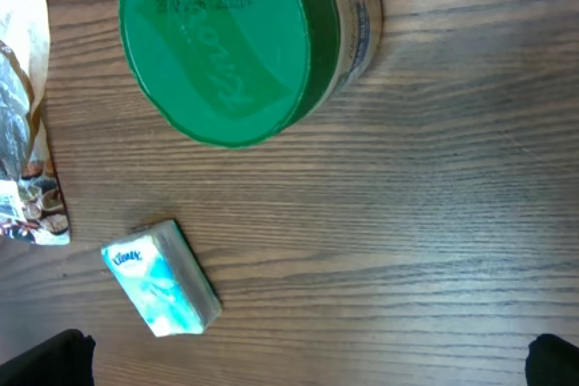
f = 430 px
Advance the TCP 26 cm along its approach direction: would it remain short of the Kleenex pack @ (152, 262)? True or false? False.
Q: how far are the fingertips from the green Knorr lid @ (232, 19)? 9.2 cm.
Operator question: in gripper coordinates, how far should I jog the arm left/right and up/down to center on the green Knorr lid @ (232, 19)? Left by 2.5 cm, up by 6.6 cm.
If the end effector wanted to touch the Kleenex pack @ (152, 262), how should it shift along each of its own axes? Left by 10.6 cm, down by 7.8 cm, forward by 15.4 cm.
